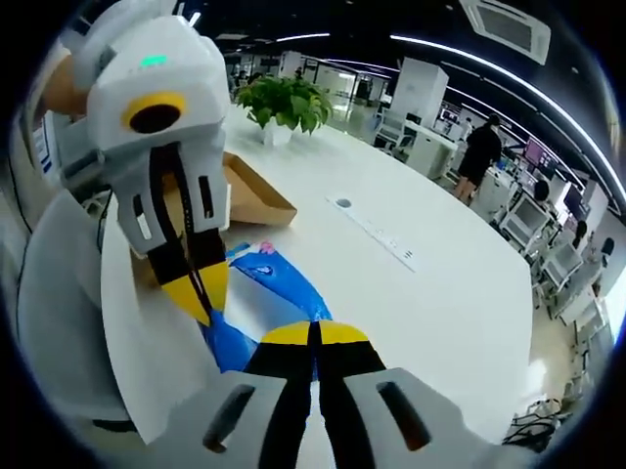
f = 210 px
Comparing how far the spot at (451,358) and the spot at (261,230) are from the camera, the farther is the spot at (261,230).
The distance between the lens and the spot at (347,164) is 29.6in.
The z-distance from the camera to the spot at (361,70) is 187.8in.
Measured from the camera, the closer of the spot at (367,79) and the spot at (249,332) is the spot at (249,332).
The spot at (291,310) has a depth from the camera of 5.2in.
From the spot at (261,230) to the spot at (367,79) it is 254.0in.
